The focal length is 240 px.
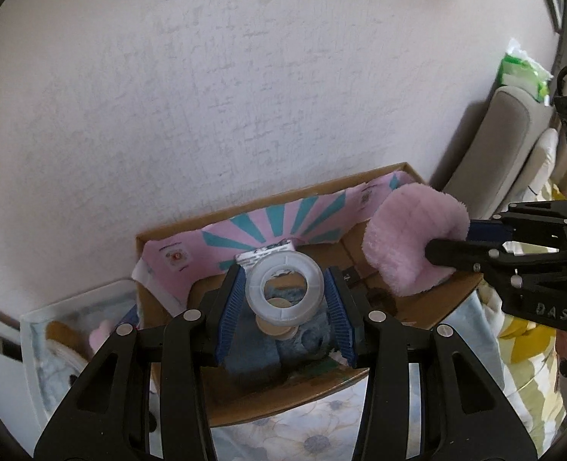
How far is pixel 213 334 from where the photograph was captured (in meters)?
0.07

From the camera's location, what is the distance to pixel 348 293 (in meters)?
0.09

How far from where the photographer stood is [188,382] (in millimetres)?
51

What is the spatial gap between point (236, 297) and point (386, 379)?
71 mm

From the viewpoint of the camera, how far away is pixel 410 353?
6.6 cm

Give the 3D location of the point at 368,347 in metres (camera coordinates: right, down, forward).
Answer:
(0.029, 0.040, 0.070)

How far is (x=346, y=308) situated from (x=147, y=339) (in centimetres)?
7.7

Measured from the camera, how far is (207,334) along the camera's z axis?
0.244 feet

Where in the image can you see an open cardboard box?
(456, 295)

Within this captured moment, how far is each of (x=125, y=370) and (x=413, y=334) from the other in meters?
0.10

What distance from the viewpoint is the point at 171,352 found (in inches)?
2.38

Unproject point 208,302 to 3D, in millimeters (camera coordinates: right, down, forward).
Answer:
(-32, 30, 93)

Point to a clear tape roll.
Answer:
[285,290]

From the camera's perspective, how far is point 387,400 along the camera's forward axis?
0.04 metres

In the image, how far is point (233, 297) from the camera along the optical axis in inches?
3.85

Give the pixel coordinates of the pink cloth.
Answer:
[411, 238]

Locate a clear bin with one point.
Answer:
(57, 329)

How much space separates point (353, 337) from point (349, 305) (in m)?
0.02
